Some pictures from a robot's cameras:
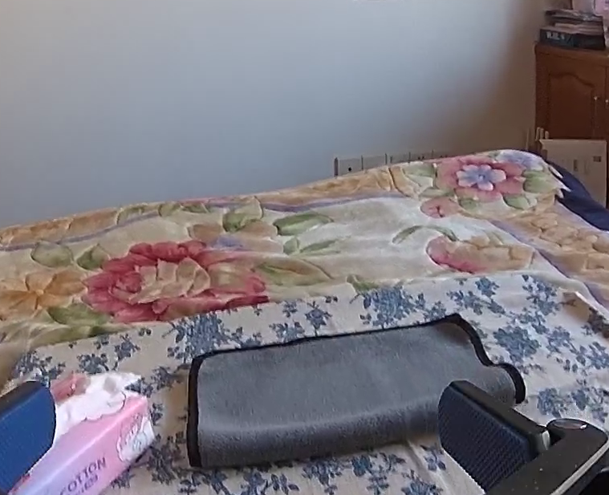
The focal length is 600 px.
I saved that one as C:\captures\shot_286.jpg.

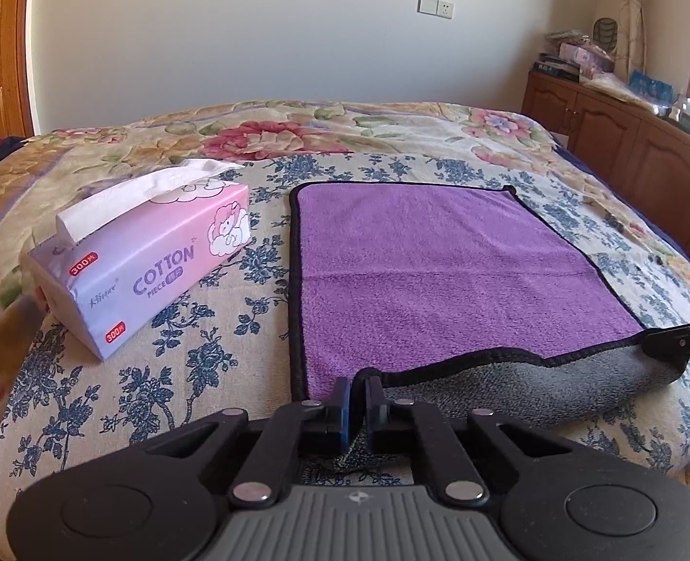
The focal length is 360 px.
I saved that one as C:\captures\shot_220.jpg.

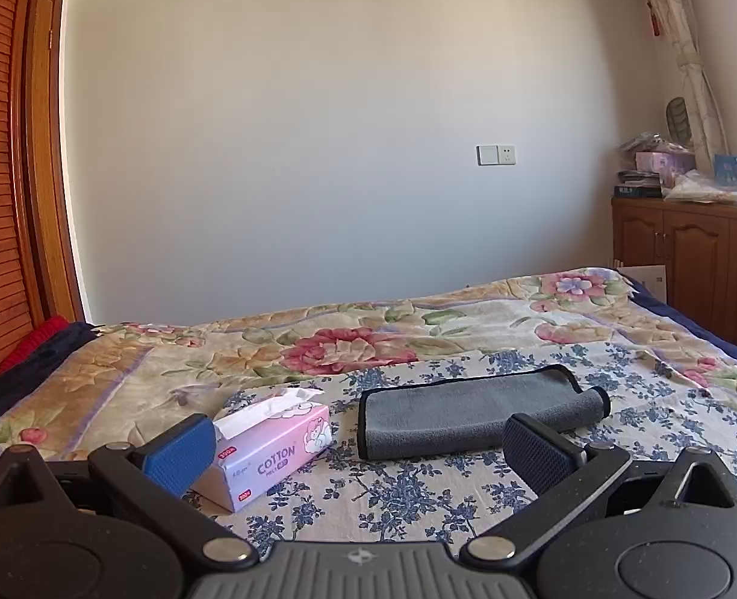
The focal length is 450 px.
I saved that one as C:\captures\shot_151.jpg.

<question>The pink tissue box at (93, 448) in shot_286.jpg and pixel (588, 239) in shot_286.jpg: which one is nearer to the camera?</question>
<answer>Between the pink tissue box at (93, 448) in shot_286.jpg and pixel (588, 239) in shot_286.jpg, the one closer to the camera is the pink tissue box at (93, 448) in shot_286.jpg.</answer>
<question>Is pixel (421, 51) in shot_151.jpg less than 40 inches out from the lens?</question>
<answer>No</answer>
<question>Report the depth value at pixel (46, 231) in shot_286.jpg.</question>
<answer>The distance from the camera to pixel (46, 231) in shot_286.jpg is 40.7 inches.</answer>
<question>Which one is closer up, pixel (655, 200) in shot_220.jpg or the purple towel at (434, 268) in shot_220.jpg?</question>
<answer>Of pixel (655, 200) in shot_220.jpg and the purple towel at (434, 268) in shot_220.jpg, nearest the camera position is the purple towel at (434, 268) in shot_220.jpg.</answer>
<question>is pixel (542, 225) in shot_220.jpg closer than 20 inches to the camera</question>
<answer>Yes</answer>
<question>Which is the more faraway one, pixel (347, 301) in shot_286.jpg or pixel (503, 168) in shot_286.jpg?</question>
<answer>Between pixel (503, 168) in shot_286.jpg and pixel (347, 301) in shot_286.jpg, the one that lies farther from the camera is pixel (503, 168) in shot_286.jpg.</answer>
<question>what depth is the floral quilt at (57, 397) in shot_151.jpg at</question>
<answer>The distance between the lens and the floral quilt at (57, 397) in shot_151.jpg is 24.5 inches.</answer>
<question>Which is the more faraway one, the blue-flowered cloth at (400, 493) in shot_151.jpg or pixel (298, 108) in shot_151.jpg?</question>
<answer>For the blue-flowered cloth at (400, 493) in shot_151.jpg versus pixel (298, 108) in shot_151.jpg, the deeper object is pixel (298, 108) in shot_151.jpg.</answer>
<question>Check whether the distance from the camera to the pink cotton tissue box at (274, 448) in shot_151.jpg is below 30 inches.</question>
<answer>Yes</answer>
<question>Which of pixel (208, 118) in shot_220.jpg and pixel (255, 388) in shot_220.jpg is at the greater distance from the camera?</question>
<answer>Of pixel (208, 118) in shot_220.jpg and pixel (255, 388) in shot_220.jpg, the more remote from the camera is pixel (208, 118) in shot_220.jpg.</answer>
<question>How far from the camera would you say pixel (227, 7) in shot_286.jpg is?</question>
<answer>The estimated depth of pixel (227, 7) in shot_286.jpg from the camera is 65.7 inches.</answer>
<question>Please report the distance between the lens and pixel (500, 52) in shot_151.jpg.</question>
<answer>Pixel (500, 52) in shot_151.jpg lies at roughly 67.0 inches from the camera.</answer>
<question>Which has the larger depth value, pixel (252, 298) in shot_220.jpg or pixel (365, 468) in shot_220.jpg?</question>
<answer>For pixel (252, 298) in shot_220.jpg versus pixel (365, 468) in shot_220.jpg, the deeper object is pixel (252, 298) in shot_220.jpg.</answer>
